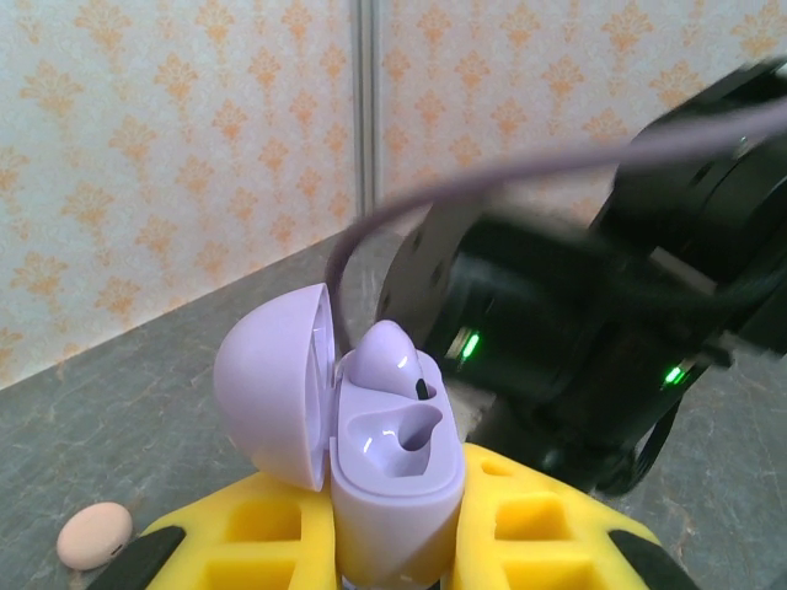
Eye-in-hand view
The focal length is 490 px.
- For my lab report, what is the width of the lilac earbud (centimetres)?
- 1.3cm
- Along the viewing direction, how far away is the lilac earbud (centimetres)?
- 8.8cm
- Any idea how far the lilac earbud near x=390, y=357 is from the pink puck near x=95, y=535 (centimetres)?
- 38.5cm
